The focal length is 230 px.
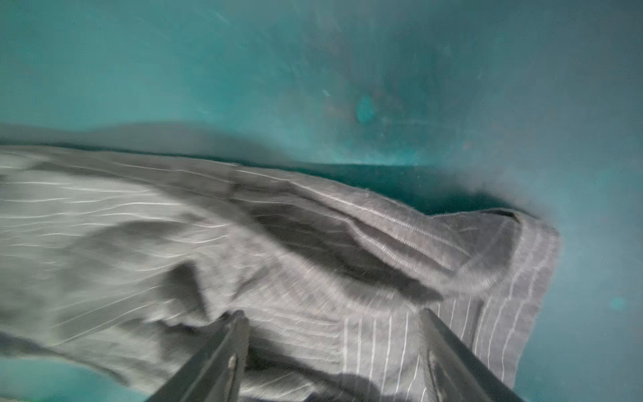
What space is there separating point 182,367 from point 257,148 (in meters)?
0.12

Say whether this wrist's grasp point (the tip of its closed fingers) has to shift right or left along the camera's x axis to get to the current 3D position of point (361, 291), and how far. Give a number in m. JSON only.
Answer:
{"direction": "right", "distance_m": 0.025}

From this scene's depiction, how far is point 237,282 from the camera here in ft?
0.57

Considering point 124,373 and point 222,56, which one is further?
point 124,373

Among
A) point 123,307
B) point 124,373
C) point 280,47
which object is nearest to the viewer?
point 280,47

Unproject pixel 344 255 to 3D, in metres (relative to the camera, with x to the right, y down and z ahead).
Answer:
(0.013, 0.039, 0.157)

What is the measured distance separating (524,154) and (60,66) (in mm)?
317

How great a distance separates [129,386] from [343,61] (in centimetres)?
34.5

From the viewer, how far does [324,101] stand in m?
0.14

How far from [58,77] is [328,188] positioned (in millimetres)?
213

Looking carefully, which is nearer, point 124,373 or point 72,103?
point 72,103

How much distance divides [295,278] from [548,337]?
19.2 cm

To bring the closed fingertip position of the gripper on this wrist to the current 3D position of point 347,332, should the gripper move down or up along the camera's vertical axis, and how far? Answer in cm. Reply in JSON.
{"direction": "down", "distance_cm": 5.5}

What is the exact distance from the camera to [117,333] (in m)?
0.20

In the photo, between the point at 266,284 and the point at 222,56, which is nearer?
the point at 222,56

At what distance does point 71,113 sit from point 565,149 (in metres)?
0.34

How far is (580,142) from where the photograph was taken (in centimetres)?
12.9

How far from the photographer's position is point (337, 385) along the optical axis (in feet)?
0.68

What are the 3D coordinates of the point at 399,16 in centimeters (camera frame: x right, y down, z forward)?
(4.0, -9.2, 12.4)

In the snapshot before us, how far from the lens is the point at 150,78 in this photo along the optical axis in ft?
0.51

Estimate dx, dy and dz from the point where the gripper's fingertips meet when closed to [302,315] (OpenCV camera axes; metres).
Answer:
(-0.018, 0.039, 0.085)

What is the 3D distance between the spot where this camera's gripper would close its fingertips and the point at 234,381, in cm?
4.1

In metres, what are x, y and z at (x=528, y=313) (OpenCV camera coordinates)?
(0.141, 0.077, 0.156)

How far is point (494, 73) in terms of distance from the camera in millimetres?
125

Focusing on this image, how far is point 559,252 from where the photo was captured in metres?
0.15

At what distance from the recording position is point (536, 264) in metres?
0.14

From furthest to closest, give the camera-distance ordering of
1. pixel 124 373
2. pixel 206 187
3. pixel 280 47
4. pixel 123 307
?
pixel 124 373, pixel 123 307, pixel 206 187, pixel 280 47
